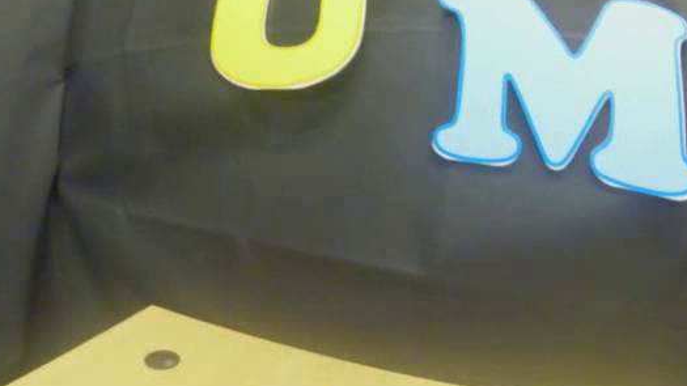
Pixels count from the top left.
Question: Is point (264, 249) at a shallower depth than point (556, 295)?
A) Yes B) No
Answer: B

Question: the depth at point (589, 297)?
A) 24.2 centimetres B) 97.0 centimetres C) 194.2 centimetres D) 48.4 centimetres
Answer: D

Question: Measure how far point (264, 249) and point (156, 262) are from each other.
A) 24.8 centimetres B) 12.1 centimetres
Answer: A

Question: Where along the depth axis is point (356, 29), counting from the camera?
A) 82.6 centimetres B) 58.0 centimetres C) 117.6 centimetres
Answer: B

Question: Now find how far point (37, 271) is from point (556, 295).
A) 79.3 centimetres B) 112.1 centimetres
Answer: B

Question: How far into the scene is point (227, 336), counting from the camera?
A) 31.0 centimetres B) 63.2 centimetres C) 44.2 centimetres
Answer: B

